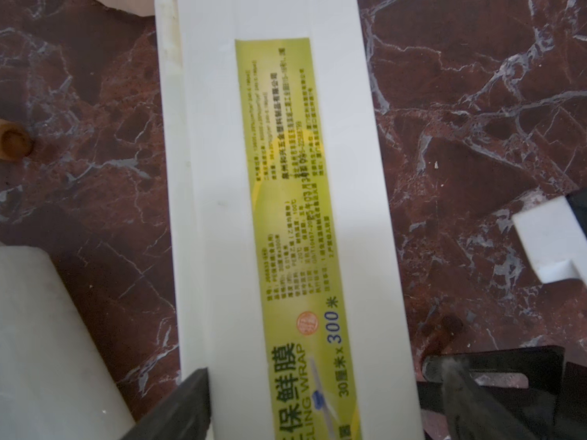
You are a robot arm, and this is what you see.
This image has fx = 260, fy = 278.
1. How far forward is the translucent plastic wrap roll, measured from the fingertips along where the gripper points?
12 millimetres.
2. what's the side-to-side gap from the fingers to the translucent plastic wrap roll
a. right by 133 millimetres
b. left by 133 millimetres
b
